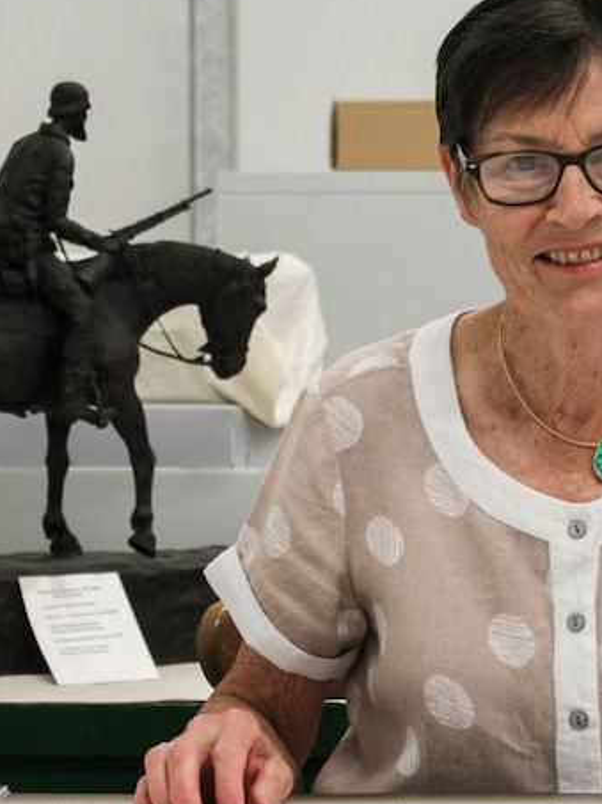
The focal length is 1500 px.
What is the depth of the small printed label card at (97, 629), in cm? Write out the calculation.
Endpoints: (19, 579), (159, 679)
True size ≈ 20.9 cm
Apparent size = √((159 − 19)² + (679 − 579)²) = 172 px
Depth = focal length × true size ÷ apparent size = 1500 × 20.9 ÷ 172 = 182.3 cm
